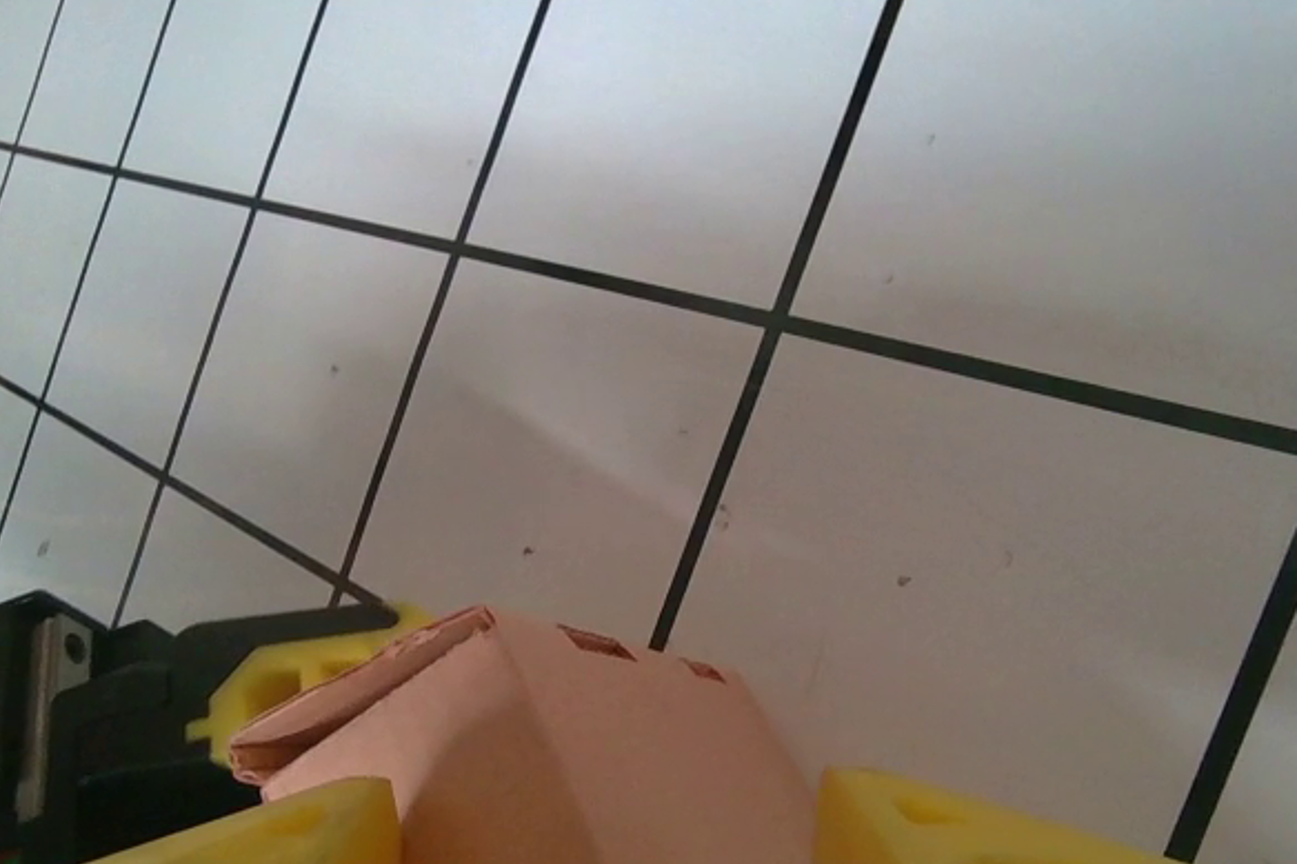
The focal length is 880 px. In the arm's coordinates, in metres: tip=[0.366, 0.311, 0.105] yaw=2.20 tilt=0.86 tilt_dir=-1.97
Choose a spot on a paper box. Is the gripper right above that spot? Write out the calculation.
Paper box: pixel (565, 731)
Spot straight below the gripper: (605, 819)
Gap right in the picture ≈ -0.006 m
Gap up in the picture ≈ 0.009 m
Picture right, in the arm's axes = (cos(yaw), sin(yaw)) = (cos(2.20), sin(2.20)) = (-0.589, 0.808)
Picture up, in the arm's axes = (-sin(yaw), cos(yaw)) = (-0.808, -0.589)
Move = gap right · picture right + gap up · picture up = -0.006 · (-0.589, 0.808) + 0.009 · (-0.808, -0.589) = (-0.004, -0.010) m
Target = tip + move = (0.366, 0.311) + (-0.004, -0.010) = (0.362, 0.301) m
Length of the move = √((-0.004)² + (-0.010)²) = 0.011 m
Lined up (within 0.02 m)? 0.011 < 0.02, so yes
